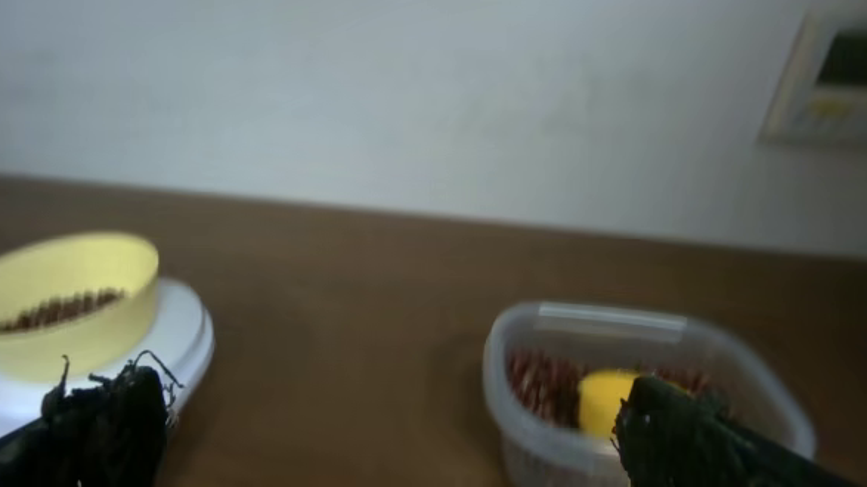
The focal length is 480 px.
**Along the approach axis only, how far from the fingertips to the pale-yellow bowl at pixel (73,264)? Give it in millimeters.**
About 240 millimeters

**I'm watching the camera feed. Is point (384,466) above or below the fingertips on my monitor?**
Below

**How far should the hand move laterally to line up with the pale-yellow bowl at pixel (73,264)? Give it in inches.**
Left by 9.8 inches

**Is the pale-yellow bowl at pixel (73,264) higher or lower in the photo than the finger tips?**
Higher

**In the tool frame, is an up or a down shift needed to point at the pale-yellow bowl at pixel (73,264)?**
Down

